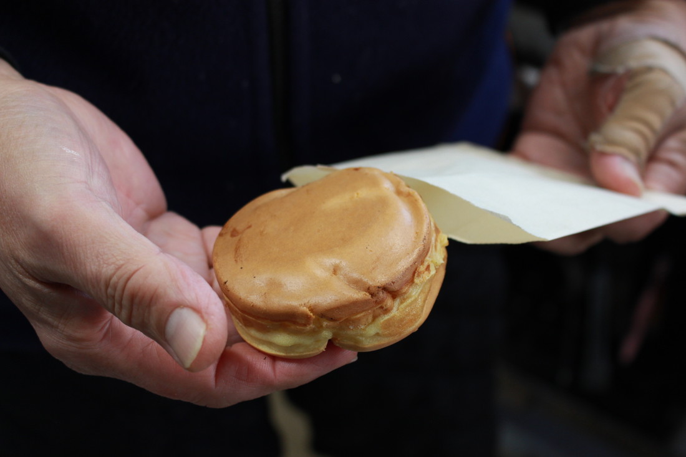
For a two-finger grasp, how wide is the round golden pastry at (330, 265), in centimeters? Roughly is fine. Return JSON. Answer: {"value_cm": 7}
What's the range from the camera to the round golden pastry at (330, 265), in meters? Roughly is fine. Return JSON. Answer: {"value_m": 0.20}
